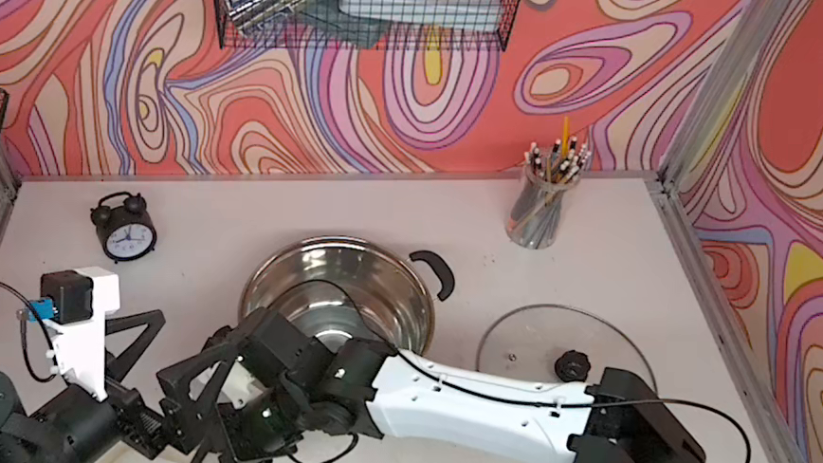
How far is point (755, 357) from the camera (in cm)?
105.1
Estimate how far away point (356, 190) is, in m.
1.261
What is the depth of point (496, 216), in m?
1.171
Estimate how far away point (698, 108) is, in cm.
115.2
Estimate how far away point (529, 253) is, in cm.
113.1
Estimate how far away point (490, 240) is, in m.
1.155
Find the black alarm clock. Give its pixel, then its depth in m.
(126, 233), 1.082 m
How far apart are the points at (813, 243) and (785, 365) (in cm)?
18.7
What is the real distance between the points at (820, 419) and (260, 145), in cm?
90.7
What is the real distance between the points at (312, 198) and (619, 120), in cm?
54.3
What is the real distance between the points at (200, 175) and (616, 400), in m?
0.907
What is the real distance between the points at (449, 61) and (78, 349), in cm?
79.9
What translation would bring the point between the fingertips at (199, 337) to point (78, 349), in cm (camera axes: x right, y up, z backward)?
-7.1, 0.4, 9.7
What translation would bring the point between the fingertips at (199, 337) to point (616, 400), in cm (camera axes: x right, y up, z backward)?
31.3, -3.3, 9.3
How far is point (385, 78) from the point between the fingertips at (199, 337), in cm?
66.5
